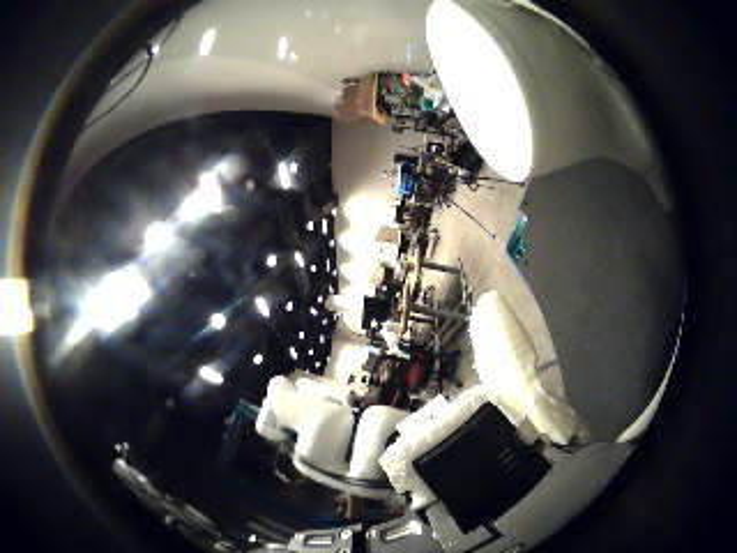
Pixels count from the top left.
how far behind the surface at (x=286, y=309), depth-wise, is the surface at (x=332, y=316)? Give it in m.
Answer: 2.82 m
please estimate depth for the surface at (x=330, y=250)
Give it in m.
Answer: 6.63 m
Would the surface at (x=337, y=201) be farther from the viewpoint than the surface at (x=238, y=226)?
Answer: Yep
How far does the surface at (x=374, y=197) lie from the point of view of this shot? Give it in m.
Answer: 5.42 m
Say the depth of the surface at (x=231, y=266). Give it in m.
Answer: 2.87 m
Tell me how far it is between the surface at (x=337, y=201) and the surface at (x=330, y=250). Give it in m.
Answer: 1.85 m
